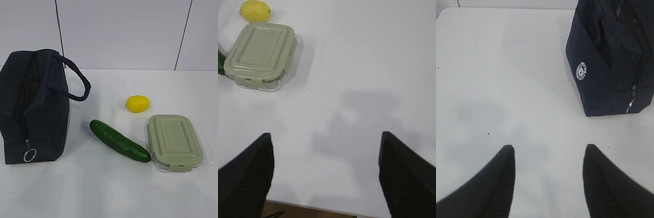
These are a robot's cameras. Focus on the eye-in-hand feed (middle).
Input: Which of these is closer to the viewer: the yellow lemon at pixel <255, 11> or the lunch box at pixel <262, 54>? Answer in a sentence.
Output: The closer one is the lunch box.
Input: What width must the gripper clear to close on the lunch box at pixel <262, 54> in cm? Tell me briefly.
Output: roughly 11 cm
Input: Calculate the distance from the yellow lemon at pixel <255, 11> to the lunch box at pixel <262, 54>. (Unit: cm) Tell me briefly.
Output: Estimated: 16 cm.
